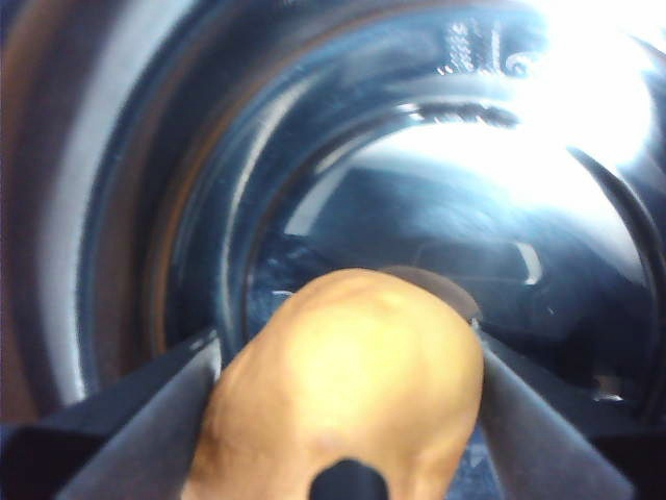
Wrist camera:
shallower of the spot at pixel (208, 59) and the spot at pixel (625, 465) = spot at pixel (625, 465)
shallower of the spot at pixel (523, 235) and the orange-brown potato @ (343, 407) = orange-brown potato @ (343, 407)
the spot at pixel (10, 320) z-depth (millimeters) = 110
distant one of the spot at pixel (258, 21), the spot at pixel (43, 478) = spot at pixel (258, 21)
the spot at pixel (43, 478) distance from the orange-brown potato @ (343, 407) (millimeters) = 48
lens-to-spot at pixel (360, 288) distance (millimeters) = 103
